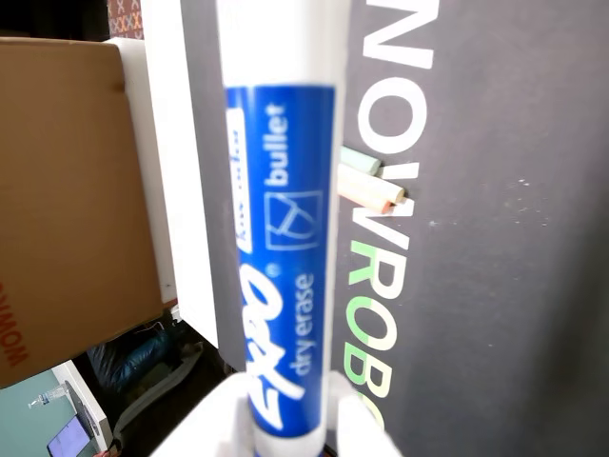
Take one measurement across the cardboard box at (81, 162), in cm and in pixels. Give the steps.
True size: about 41.4 cm
Edge pixels: (81, 43), (81, 351)
Size in the image = 351 - 43 = 308 px
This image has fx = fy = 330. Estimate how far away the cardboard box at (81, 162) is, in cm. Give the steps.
Distance = focal length * true size / size in the image = 330 * 41.4 / 308 = 44.4 cm
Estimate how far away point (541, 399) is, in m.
0.17
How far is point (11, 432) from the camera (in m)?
1.80
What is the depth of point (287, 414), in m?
0.08
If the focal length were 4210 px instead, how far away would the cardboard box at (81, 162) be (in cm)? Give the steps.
Distance = focal length * true size / size in the image = 4210 * 41.4 / 308 = 565.9 cm
